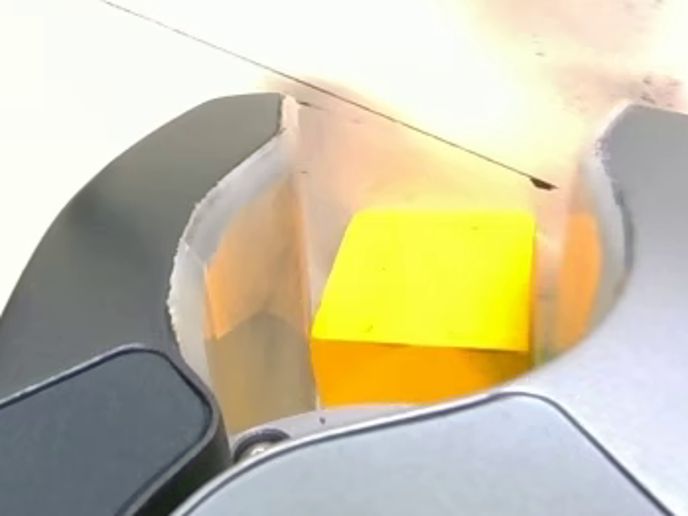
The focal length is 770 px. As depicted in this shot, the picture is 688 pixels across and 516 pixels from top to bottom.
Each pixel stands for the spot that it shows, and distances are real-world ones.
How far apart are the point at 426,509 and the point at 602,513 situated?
1.2cm

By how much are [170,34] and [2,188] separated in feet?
0.238

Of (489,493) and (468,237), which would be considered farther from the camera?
(468,237)

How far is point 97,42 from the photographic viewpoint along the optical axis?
0.161 meters

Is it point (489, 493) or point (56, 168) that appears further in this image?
point (56, 168)

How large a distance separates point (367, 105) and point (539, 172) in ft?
0.122

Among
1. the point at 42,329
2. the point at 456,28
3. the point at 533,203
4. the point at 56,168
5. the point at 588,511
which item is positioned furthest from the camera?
the point at 56,168

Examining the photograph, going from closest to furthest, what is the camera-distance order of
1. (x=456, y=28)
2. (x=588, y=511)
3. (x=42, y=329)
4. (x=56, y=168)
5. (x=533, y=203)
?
1. (x=588, y=511)
2. (x=42, y=329)
3. (x=456, y=28)
4. (x=533, y=203)
5. (x=56, y=168)

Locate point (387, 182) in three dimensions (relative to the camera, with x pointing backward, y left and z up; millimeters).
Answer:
(-167, -9, 17)

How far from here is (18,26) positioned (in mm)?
163

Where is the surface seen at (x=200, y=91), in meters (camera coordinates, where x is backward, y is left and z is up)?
(-0.163, 0.031, 0.036)

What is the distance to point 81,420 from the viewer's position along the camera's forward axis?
7.0 cm

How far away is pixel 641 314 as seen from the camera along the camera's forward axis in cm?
7.2

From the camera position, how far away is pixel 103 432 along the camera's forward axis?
0.069m

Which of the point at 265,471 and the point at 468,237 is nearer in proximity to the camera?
the point at 265,471

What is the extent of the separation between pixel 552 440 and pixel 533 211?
108 mm

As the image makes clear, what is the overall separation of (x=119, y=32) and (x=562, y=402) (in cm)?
12.9

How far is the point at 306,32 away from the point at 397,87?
0.021 metres

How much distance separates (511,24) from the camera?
139 millimetres

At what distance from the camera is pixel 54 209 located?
196mm

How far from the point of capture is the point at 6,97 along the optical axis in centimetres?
17.6

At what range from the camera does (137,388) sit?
72 millimetres

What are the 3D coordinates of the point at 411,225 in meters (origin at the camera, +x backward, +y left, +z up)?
(-0.160, -0.014, 0.007)
